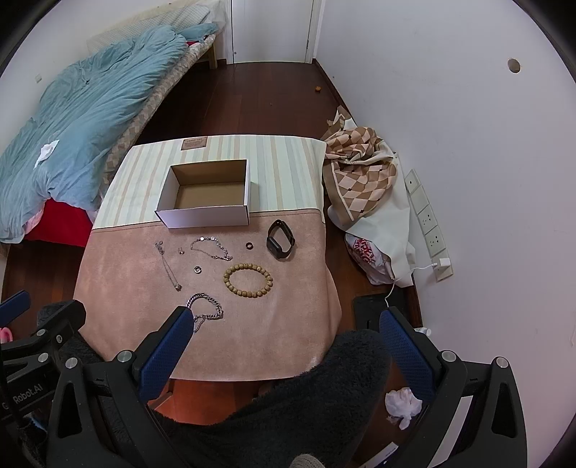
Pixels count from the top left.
Prompt: What depth would a depth sensor at the camera report for point (199,199) in cm?
Response: ~46.1 centimeters.

Prompt: What depth would a depth sensor at the camera report for point (366,95) in cm?
Response: ~100.8 centimeters.

Prompt: What depth would a depth sensor at the camera report for point (130,340) in cm?
Response: ~32.3 centimeters.

Prompt: What depth would a depth sensor at the camera report for point (219,61) in cm?
Response: ~172.8 centimeters.

